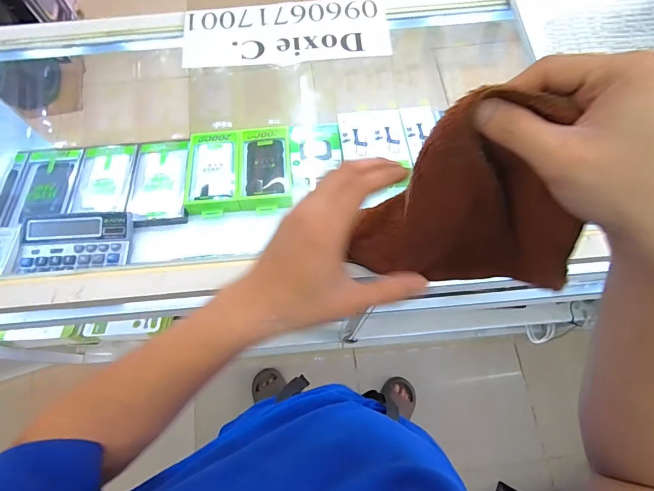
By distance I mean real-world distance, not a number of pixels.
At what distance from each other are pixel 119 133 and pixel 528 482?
1.520m

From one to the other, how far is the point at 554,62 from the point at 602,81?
27mm

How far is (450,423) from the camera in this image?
1.468m

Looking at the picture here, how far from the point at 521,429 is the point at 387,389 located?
0.451 metres

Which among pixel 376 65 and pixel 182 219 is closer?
pixel 182 219

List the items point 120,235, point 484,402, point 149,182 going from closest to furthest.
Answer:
point 120,235 < point 149,182 < point 484,402

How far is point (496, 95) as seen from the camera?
22.7 centimetres

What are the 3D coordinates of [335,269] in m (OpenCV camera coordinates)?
(0.005, 0.017, 0.273)

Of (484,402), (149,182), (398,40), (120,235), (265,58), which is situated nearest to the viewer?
(265,58)

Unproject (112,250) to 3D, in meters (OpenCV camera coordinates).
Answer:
(-0.372, 0.008, 0.652)

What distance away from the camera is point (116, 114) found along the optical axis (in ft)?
2.631

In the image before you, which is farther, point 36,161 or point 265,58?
point 36,161

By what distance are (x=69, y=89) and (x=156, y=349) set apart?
212.6 centimetres

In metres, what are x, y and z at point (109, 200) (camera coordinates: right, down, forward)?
(-0.413, -0.086, 0.718)

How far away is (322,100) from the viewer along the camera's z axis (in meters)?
0.794

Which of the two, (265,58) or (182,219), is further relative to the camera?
(182,219)

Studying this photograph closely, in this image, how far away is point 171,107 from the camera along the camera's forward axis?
812 millimetres

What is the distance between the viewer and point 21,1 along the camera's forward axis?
5.127 ft

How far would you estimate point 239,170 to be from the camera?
2.433 ft

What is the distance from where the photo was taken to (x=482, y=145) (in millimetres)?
251

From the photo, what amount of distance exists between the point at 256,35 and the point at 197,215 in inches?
12.75

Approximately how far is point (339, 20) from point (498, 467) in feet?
4.705

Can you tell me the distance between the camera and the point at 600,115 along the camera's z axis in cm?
20.8
